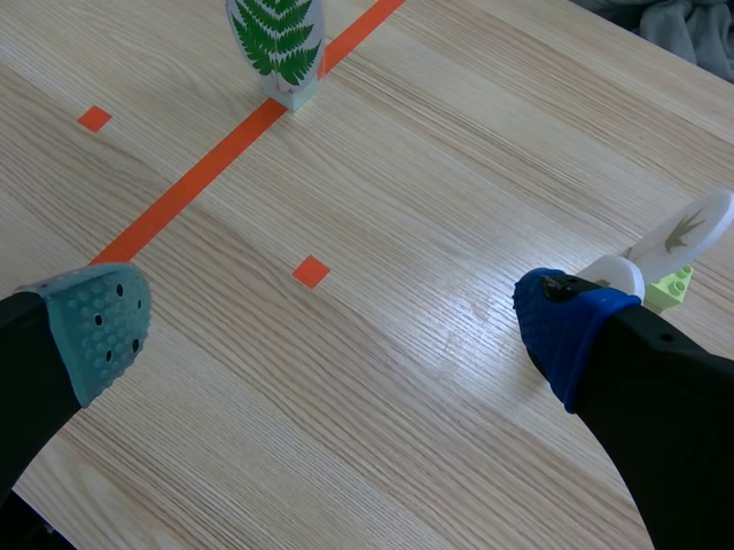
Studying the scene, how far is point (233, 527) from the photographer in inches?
10.17

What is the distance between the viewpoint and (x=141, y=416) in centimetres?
27.6

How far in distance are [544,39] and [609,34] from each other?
72mm

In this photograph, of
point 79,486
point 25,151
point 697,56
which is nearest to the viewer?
point 79,486

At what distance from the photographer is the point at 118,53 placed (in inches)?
15.04

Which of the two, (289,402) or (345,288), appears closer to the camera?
(289,402)

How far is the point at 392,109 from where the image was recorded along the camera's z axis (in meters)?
0.39

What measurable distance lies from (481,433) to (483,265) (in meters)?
0.12

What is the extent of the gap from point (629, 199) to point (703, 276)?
8.3cm

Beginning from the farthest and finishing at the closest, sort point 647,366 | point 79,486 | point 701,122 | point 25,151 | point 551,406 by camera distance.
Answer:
1. point 701,122
2. point 25,151
3. point 551,406
4. point 79,486
5. point 647,366

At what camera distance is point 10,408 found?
0.07 metres

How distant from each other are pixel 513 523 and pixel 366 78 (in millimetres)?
361

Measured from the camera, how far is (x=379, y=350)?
0.31 m

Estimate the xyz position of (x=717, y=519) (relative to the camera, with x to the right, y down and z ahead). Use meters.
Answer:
(0.048, 0.035, 0.062)

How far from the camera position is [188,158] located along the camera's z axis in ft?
1.14

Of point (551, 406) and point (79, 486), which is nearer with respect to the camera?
point (79, 486)

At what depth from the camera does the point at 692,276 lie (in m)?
0.35

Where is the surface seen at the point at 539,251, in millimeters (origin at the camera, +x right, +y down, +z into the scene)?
(128, -17, 346)

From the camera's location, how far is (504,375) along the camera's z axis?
308mm

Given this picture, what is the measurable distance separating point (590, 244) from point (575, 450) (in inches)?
6.17

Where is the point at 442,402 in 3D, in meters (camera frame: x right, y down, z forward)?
(0.045, 0.086, 0.297)

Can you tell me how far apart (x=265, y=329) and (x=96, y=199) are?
0.533 feet

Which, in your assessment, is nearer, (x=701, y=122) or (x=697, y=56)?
(x=701, y=122)
